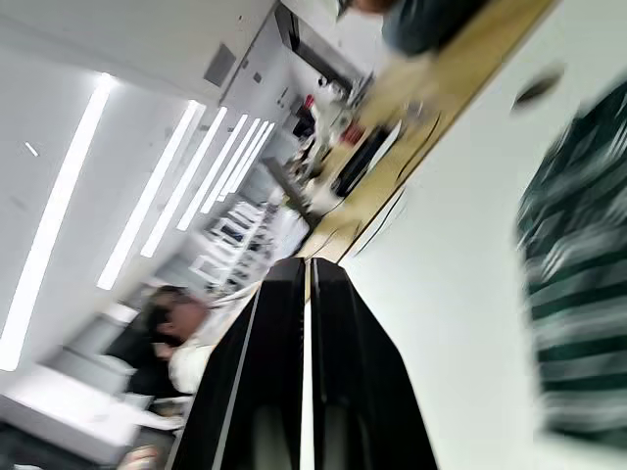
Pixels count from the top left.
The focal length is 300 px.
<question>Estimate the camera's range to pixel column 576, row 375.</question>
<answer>137 mm</answer>
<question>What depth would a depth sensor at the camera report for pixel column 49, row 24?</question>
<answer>1735 mm</answer>
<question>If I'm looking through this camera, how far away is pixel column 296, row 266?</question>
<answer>87 mm</answer>
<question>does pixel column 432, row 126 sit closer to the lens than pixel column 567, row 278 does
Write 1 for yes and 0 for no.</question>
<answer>0</answer>
